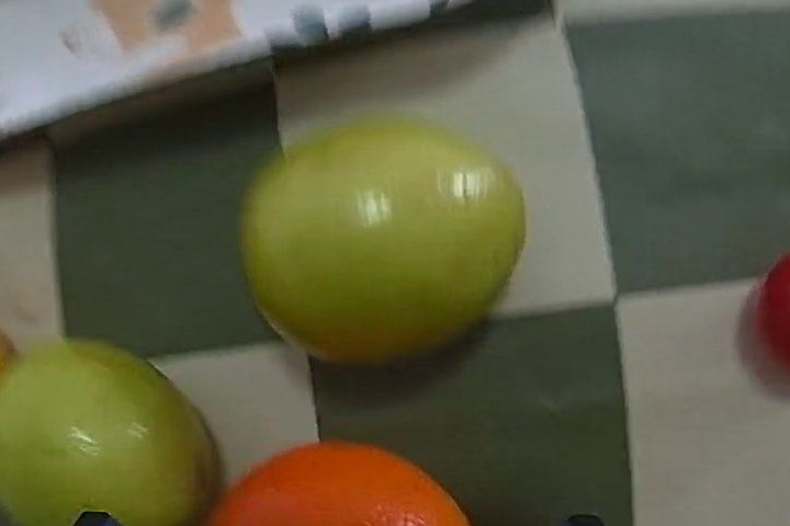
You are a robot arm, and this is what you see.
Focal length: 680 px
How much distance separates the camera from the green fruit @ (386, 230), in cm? 12.4 cm from the camera.
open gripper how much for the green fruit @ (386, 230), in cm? It's about 5.7 cm across.
